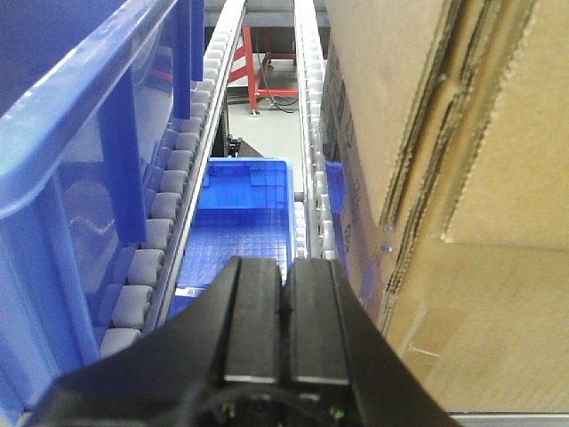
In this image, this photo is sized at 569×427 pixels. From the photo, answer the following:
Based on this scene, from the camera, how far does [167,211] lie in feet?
1.300

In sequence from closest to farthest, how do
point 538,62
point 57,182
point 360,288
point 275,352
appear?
1. point 275,352
2. point 538,62
3. point 57,182
4. point 360,288

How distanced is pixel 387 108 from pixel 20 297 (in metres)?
0.168

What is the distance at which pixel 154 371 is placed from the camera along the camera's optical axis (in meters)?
0.064

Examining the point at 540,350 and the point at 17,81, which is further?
the point at 17,81

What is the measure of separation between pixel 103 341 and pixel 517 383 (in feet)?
0.821

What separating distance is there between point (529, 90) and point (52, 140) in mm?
147

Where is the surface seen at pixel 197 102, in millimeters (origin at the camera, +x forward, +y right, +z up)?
(557, -97, 115)

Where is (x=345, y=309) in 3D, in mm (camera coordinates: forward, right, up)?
(90, 15, -24)

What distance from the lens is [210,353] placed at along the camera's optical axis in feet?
0.233

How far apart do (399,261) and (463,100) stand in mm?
77

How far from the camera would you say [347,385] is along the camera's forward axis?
6.9 cm

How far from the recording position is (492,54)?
5.27 inches

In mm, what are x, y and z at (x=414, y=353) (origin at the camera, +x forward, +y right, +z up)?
(233, 74, -84)

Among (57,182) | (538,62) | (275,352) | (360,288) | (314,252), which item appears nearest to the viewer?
(275,352)

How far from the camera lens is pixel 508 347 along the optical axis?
0.227 metres

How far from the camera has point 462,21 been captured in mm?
137

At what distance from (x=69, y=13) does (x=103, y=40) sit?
0.934 feet

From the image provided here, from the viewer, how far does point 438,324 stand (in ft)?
0.709

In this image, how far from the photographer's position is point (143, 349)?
71 mm

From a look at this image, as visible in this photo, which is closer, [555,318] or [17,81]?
[555,318]

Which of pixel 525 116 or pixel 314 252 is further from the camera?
pixel 314 252
